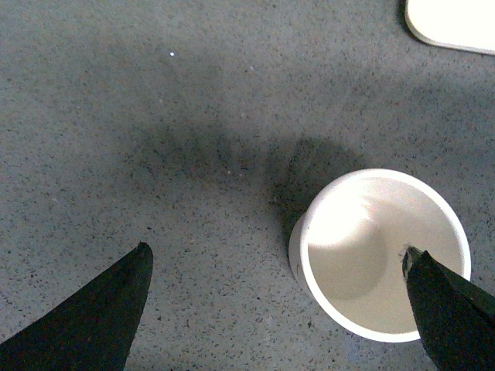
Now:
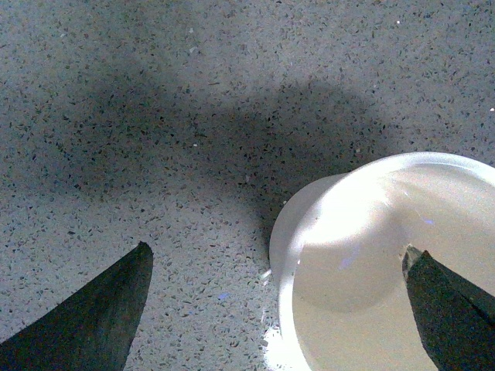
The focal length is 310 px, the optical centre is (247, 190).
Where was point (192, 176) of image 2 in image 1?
[237, 195]
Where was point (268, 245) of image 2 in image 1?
[288, 246]
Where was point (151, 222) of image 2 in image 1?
[206, 225]
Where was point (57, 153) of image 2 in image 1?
[147, 173]
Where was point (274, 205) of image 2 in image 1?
[293, 218]
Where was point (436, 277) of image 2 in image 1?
on the gripper
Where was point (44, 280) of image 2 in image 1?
hidden
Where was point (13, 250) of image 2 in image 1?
[108, 237]
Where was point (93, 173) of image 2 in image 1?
[170, 188]
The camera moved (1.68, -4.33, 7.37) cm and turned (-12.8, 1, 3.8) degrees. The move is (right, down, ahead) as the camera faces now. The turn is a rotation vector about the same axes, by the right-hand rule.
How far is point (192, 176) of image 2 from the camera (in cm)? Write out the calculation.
Same point in image 1: (237, 195)
Lens distortion: small
Corrected for the turn = (237, 195) rotated by (12.8, -1, -3.8) degrees = (229, 126)
Parallax in y = 126 - 176 = -50 px
Pixels from centre = 126 - 190 = -64 px
Depth = (focal length × move down - pixels from centre × move ahead) / parallax = (310 × (-4.33) - (-64) × 7.37) / (-50) = (-1342.3 - (-471.68)) / (-50) = -870.62 / (-50) = 17.4 cm
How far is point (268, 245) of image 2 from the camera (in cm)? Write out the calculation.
Same point in image 1: (288, 246)
Lens distortion: small
Corrected for the turn = (288, 246) rotated by (12.8, -1, -3.8) degrees = (283, 174)
Parallax in y = 174 - 245 = -71 px
Pixels from centre = 174 - 190 = -16 px
Depth = (focal length × move down - pixels from centre × move ahead) / parallax = (310 × (-4.33) - (-16) × 7.37) / (-71) = (-1342.3 - (-117.92)) / (-71) = -1224.38 / (-71) = 17.2 cm
